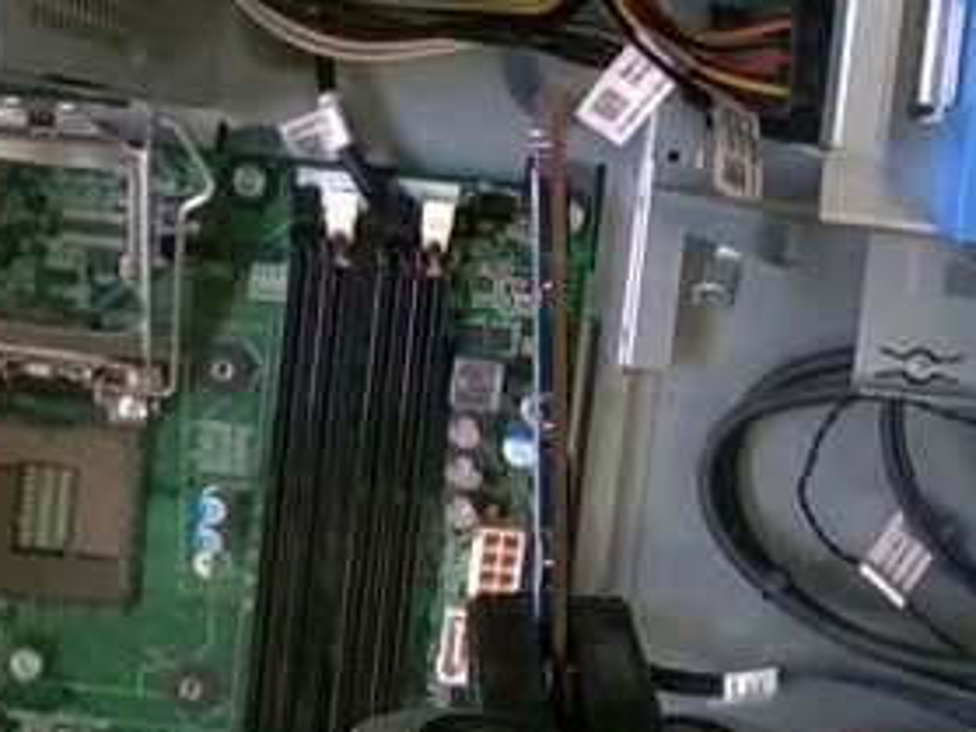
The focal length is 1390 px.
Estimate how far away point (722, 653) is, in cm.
33.5
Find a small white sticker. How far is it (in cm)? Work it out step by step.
Pixel: (631, 92)
Endpoints: (591, 128), (656, 64)
Size in the image = √((656 − 591)² + (128 − 64)²) = 91 px
Actual size ≈ 1.9 cm
Distance from the camera = focal length × actual size ÷ size in the image = 1390 × 1.9 ÷ 91 = 29.0 cm
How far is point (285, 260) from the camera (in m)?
0.316
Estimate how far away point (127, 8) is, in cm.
24.4
